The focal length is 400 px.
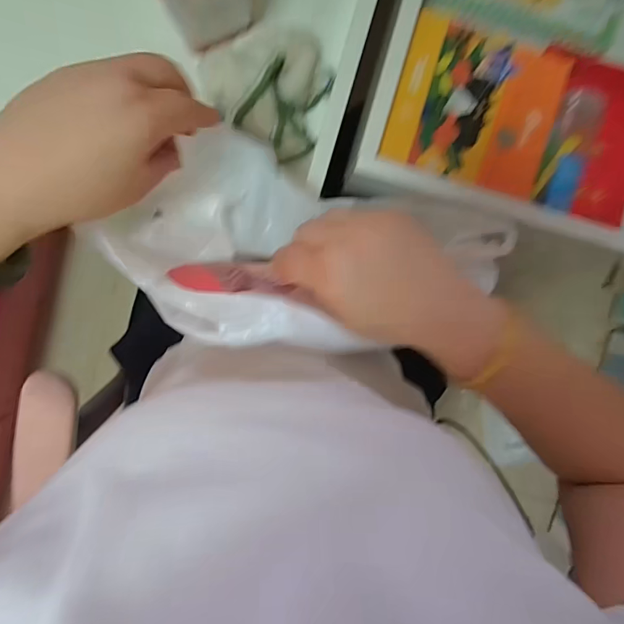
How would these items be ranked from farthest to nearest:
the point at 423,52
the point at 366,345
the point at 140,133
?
the point at 423,52 > the point at 366,345 > the point at 140,133

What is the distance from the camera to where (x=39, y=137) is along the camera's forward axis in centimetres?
18.9

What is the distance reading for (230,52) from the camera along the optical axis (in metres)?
0.381

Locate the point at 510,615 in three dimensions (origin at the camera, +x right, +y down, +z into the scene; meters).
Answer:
(0.077, 0.117, 0.162)

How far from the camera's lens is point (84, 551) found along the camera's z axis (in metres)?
0.152

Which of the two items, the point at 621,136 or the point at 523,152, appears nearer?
the point at 523,152

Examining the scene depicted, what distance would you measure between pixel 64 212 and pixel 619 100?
0.531 m

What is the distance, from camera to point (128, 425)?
0.676 ft

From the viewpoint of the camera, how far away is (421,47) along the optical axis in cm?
34.9

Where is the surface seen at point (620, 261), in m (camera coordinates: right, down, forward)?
(0.302, -0.051, 0.396)

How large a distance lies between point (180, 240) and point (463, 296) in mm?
212

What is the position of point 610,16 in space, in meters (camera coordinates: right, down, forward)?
(0.301, -0.300, 0.399)

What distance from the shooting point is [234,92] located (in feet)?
1.204

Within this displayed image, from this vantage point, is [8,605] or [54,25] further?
[54,25]

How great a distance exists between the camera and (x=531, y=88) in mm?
361

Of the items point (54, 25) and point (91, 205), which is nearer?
point (91, 205)

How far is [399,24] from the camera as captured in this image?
1.077ft

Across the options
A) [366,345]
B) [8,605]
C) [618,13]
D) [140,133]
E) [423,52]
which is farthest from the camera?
[618,13]

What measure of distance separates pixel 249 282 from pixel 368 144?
0.168m

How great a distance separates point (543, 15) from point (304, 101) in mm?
257

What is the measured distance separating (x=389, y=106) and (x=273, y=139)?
0.377ft

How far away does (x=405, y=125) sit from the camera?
1.167ft

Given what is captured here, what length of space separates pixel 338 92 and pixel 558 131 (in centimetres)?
22.5
